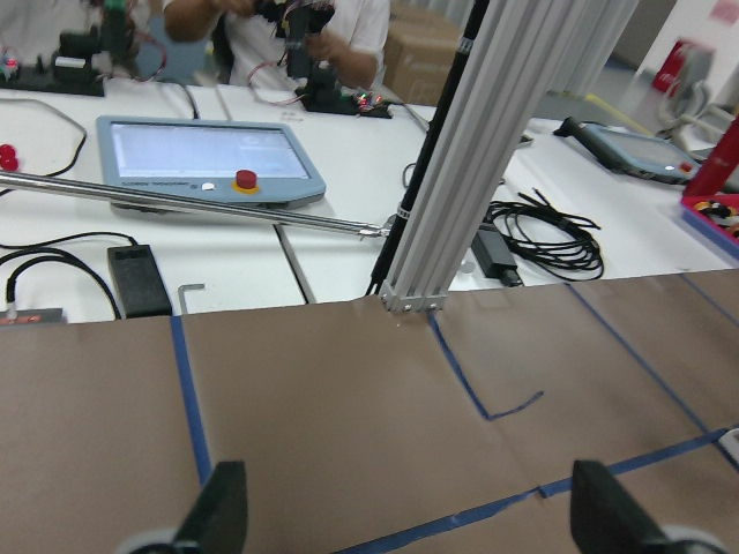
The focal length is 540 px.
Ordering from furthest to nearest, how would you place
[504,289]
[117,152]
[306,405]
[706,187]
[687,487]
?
[706,187] → [117,152] → [504,289] → [687,487] → [306,405]

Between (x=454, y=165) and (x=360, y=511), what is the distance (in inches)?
10.80

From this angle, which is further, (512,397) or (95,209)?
(95,209)

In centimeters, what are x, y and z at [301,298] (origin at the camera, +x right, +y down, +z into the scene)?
(-7.1, 1.9, 54.3)

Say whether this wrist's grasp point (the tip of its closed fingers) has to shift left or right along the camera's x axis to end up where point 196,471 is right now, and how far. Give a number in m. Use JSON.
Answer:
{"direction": "left", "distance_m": 0.131}

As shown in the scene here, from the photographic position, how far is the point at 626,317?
0.57m

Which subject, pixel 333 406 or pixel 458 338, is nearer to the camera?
pixel 333 406

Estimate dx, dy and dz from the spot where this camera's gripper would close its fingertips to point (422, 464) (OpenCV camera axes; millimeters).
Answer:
(25, 81, 240)

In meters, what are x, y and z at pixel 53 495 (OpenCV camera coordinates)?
(-0.200, 0.136, 0.334)

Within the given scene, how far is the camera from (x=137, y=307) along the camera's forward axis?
17.40 inches

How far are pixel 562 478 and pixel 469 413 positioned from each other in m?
0.09

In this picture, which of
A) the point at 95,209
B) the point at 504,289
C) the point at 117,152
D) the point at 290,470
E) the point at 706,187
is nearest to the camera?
the point at 290,470

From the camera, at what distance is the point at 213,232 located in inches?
24.24

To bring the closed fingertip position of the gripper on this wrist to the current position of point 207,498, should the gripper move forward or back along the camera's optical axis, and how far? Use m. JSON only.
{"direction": "back", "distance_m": 0.038}

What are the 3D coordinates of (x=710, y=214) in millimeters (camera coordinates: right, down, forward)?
(605, -117, 955)

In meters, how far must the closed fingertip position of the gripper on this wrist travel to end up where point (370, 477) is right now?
0.24

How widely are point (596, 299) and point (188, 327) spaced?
41.5 centimetres

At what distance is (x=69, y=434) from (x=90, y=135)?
0.49m

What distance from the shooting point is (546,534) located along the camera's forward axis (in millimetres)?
386

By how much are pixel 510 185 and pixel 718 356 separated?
17.20 inches

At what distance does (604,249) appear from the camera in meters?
0.86

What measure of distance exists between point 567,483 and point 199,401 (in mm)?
289

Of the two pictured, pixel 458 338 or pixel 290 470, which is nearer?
pixel 290 470

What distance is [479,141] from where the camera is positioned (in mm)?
434

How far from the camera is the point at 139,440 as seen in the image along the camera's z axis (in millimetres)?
367

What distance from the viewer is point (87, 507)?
335mm

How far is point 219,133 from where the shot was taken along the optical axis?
76.5 centimetres
